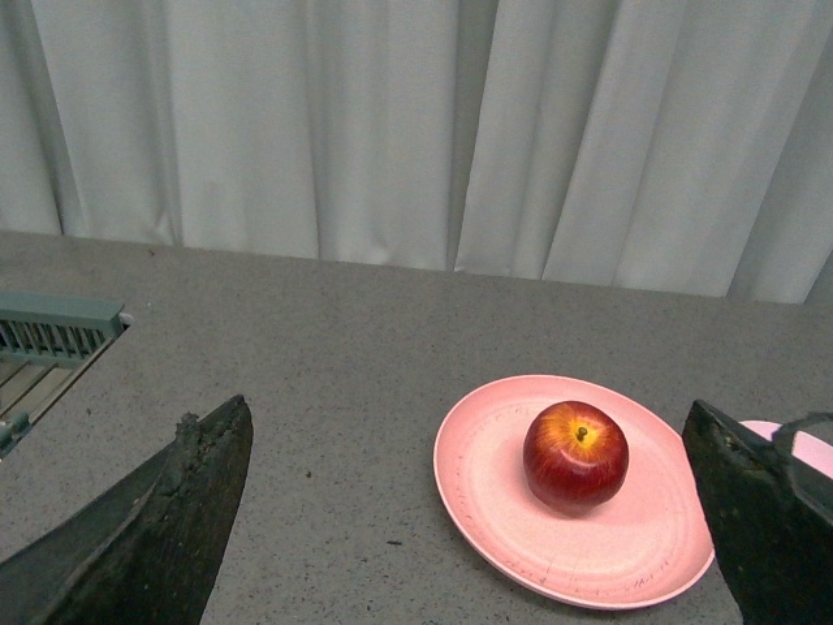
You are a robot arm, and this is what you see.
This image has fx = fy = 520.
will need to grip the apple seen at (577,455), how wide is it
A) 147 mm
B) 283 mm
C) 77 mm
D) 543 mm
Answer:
C
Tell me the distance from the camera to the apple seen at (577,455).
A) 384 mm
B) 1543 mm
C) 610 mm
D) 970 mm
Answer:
A
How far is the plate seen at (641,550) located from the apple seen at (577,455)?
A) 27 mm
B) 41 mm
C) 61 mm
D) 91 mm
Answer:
D
